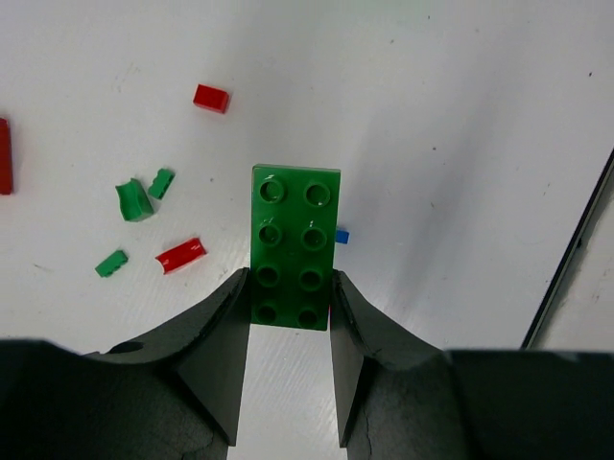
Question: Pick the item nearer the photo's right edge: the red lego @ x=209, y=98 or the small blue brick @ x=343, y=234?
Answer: The small blue brick

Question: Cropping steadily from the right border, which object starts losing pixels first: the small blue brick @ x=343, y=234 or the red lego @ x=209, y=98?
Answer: The small blue brick

